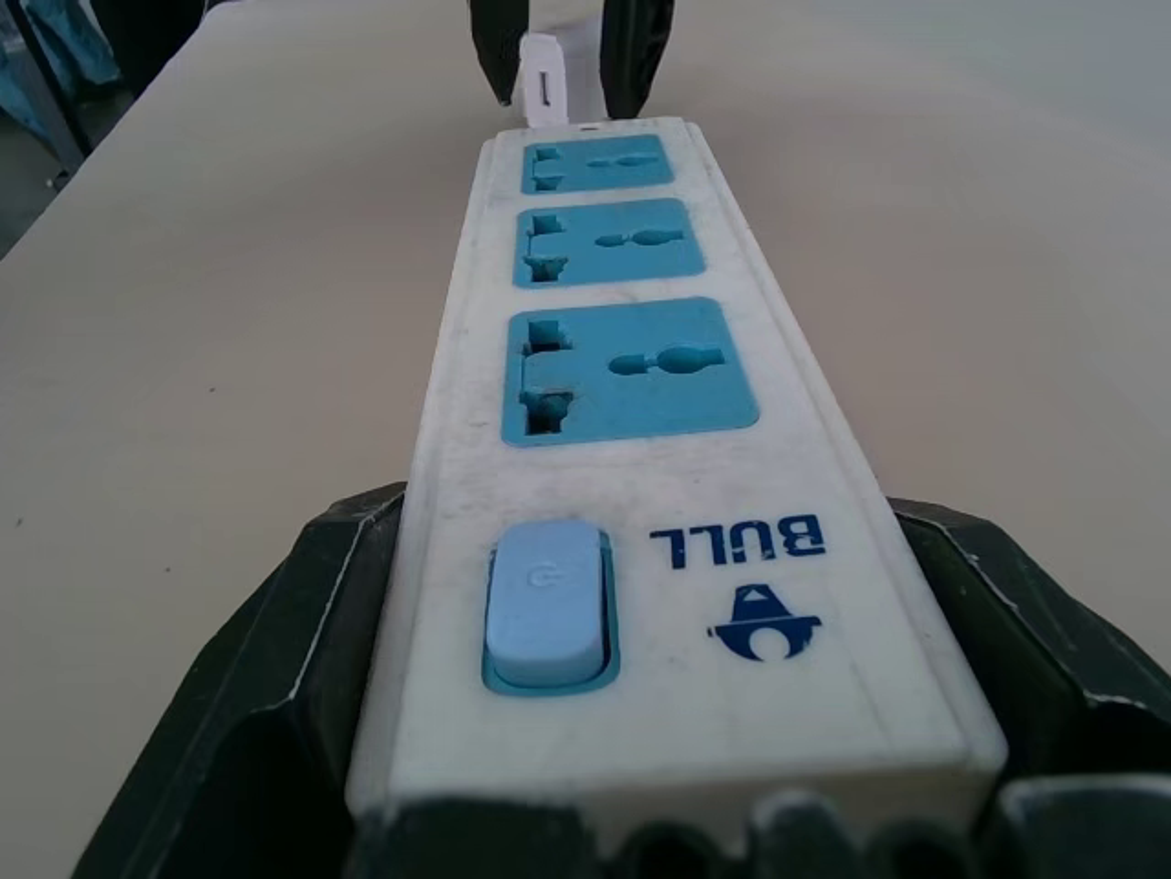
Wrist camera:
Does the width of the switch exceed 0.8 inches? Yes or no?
no
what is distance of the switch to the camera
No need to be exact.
The switch sits about 3 inches away.
